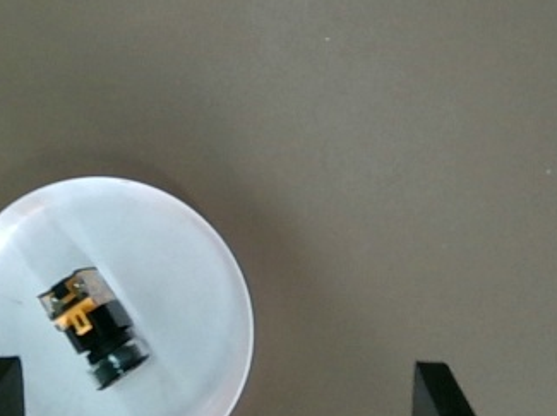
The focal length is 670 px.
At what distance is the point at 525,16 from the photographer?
397 mm

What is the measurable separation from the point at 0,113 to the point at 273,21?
179mm

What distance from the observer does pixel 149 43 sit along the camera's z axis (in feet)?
1.311

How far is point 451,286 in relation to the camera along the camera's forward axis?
416mm

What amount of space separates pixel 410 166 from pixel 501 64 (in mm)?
84

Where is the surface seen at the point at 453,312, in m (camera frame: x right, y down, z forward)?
(0.107, 0.063, 0.417)

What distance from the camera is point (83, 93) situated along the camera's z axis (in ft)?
1.323

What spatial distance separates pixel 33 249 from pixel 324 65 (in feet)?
0.692

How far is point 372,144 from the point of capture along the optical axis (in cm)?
40.6

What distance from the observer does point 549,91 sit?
1.319 ft

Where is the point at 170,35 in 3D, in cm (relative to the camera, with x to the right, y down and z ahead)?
(-6.6, -10.7, 39.9)

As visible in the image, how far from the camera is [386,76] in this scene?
401 mm

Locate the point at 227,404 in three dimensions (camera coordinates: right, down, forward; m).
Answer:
(-0.031, 0.117, 0.410)

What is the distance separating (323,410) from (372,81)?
205 mm

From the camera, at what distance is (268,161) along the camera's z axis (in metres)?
0.408

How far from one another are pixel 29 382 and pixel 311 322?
0.177 meters

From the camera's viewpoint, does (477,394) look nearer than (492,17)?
No

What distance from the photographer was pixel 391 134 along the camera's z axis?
40.5 cm

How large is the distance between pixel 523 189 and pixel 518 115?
0.149 ft
